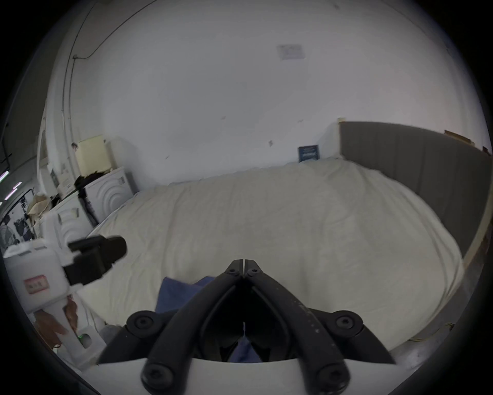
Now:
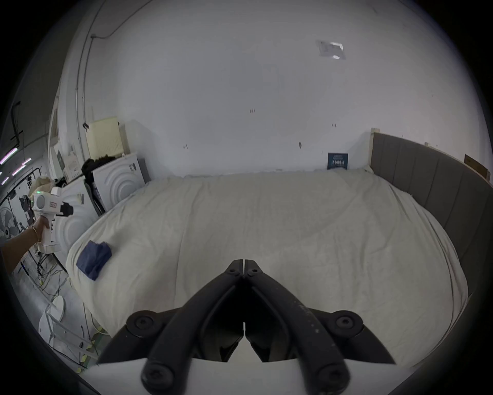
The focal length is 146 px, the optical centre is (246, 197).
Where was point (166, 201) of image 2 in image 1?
[153, 206]
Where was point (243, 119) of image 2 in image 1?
[216, 126]
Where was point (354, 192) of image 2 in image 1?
[320, 177]
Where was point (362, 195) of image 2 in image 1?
[327, 178]
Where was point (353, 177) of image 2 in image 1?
[321, 165]
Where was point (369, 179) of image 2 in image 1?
[337, 164]
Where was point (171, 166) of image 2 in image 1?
[156, 177]
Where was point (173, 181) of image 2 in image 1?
[158, 190]
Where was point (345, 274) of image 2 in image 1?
[303, 242]
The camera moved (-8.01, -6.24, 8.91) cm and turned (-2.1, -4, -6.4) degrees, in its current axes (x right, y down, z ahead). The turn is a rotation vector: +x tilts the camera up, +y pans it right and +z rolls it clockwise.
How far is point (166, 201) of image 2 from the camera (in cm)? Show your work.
Match in image 1: (153, 206)
Lens distortion: too large to triangulate
Depth by eye ≈ 78.0 cm
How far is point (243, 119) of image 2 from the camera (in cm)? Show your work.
Match in image 1: (216, 126)
Lens distortion: too large to triangulate
Depth by eye ≈ 100.9 cm
